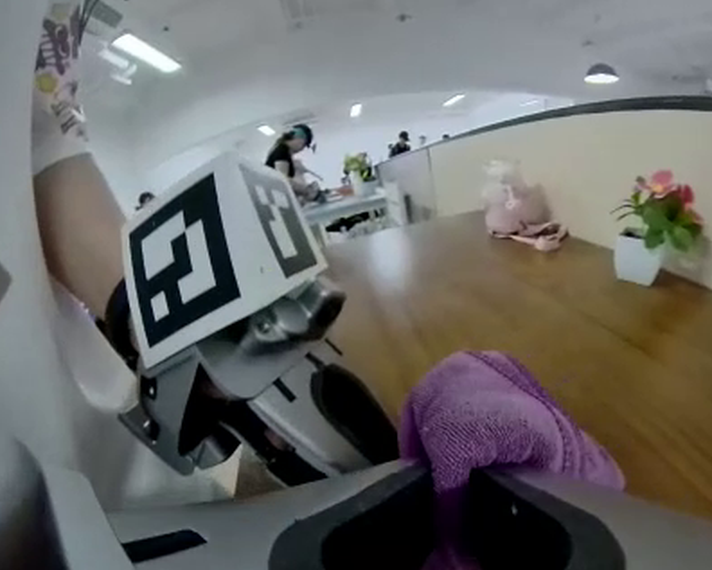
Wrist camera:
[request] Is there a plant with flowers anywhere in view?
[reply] Yes, a potted one.
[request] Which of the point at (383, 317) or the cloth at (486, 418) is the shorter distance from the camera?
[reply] The cloth at (486, 418), I think.
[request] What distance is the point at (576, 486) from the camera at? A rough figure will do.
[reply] 50 mm or so.
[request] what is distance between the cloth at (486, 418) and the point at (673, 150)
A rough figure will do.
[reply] Approximately 473 mm.
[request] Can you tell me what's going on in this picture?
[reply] A gripper holds a purple cloth at a wooden table, with another gripper-like device bearing black-and-white markers beside it and people in the background.
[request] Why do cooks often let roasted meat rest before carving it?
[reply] Resting helps the meat hold on to its juices when it is cut.
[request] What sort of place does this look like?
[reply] It looks like a bright, open indoor workspace with white walls and ceiling lights.
